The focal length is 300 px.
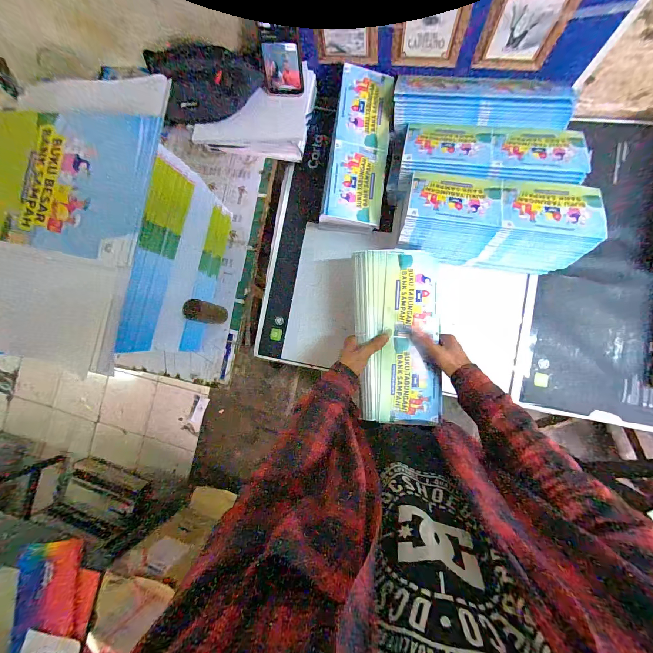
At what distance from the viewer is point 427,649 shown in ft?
0.60

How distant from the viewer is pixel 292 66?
0.58m

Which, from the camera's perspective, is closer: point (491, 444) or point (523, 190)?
point (491, 444)

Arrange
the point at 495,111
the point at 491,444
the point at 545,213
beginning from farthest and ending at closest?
the point at 495,111 > the point at 545,213 > the point at 491,444

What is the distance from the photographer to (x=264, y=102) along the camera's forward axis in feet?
2.07

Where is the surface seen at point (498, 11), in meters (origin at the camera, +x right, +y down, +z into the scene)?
(0.281, -0.517, 0.485)

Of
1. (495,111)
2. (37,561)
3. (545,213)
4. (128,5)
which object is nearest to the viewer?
(545,213)

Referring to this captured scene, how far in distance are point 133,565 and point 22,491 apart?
0.95 metres

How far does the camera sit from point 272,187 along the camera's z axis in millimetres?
692

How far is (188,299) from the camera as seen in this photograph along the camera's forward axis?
589 mm

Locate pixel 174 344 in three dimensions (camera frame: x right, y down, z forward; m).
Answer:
(-0.298, 0.036, 0.579)

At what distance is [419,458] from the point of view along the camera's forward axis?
394 millimetres

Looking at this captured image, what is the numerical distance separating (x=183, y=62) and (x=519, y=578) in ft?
2.96

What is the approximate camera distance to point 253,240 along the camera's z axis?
0.68 metres

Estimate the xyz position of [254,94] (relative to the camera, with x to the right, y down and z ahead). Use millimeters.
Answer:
(-152, -488, 624)

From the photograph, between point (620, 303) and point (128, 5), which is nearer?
point (620, 303)

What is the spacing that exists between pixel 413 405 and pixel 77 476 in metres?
2.02

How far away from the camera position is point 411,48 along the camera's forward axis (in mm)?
559

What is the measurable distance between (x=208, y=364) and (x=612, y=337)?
829 mm

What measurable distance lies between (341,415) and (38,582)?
4.406 feet

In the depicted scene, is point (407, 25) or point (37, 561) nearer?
point (407, 25)

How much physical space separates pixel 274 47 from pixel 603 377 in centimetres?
90.5

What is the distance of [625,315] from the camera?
0.58 m
